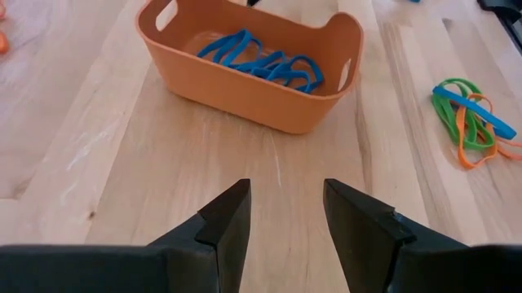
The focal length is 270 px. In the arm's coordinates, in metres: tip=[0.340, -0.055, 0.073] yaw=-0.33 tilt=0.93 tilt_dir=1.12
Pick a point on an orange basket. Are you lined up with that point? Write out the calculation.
Orange basket: pixel (290, 110)
Spot straight below the gripper: (260, 240)
Error right in the image: about 0.016 m
Error up in the image: about 0.084 m
Image right, in the arm's axes = (cos(yaw), sin(yaw)) = (cos(-0.33), sin(-0.33)) = (0.946, -0.324)
Image up, in the arm's axes = (-sin(yaw), cos(yaw)) = (0.324, 0.946)
Move = error right * image right + error up * image up = 0.016 * (0.946, -0.324) + 0.084 * (0.324, 0.946) = (0.042, 0.074) m
Target = tip + move = (0.340, -0.055) + (0.042, 0.074) = (0.382, 0.019) m
Distance to move = sqrt(0.042^2 + 0.074^2) = 0.085 m
Lined up (within 0.02 m)? 0.085 >= 0.02, so no
